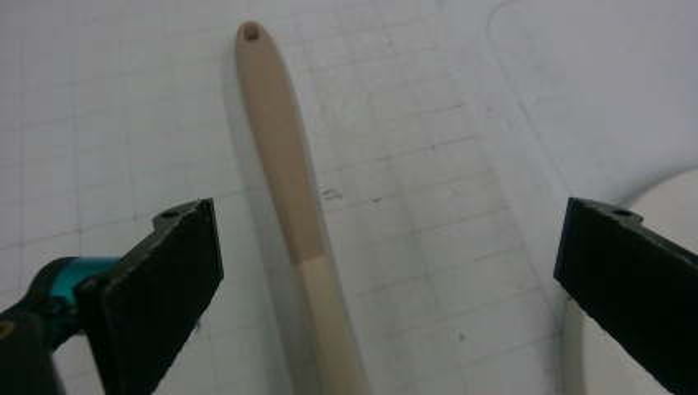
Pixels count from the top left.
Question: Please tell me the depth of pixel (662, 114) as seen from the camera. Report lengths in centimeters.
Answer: It's 19.5 cm away.

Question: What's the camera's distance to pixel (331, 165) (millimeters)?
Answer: 174 mm, roughly.

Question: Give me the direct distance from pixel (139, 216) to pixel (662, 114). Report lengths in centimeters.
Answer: They're about 27.4 cm apart.

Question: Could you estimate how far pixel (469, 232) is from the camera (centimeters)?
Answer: 16.6 cm or so.

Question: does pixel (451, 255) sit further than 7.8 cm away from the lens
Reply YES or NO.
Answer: YES.

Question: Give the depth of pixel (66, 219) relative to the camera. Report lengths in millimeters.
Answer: It's 158 mm away.

